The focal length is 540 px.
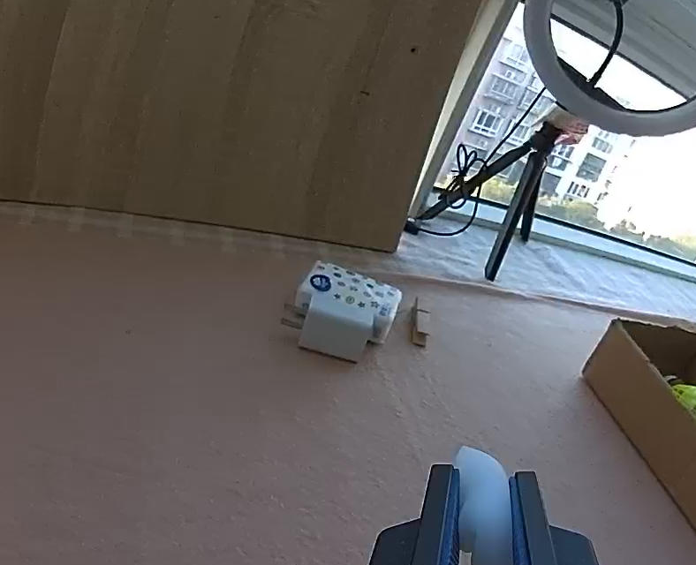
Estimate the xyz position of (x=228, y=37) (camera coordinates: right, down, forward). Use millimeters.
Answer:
(-116, -216, 444)

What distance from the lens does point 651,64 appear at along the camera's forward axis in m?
0.64

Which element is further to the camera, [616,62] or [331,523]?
[616,62]

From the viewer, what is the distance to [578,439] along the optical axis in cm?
38.0

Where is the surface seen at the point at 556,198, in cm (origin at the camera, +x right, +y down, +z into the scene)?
(31.6, -13.5, 79.1)

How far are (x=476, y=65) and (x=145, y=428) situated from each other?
1.673ft

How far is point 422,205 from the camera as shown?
67.7 cm

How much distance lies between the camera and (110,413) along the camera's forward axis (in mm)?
282

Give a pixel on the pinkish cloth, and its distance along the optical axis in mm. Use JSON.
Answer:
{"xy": [83, 444], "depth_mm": 259}

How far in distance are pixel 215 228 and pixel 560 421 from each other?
351 mm

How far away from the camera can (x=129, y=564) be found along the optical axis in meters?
0.21

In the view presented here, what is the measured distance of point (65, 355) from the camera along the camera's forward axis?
308 mm

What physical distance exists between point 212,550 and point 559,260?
0.65 meters

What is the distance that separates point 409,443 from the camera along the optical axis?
33.3cm

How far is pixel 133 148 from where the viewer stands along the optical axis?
458 millimetres

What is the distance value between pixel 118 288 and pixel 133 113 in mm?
166

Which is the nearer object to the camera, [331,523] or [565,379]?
[331,523]

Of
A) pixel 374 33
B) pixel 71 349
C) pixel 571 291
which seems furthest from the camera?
pixel 571 291
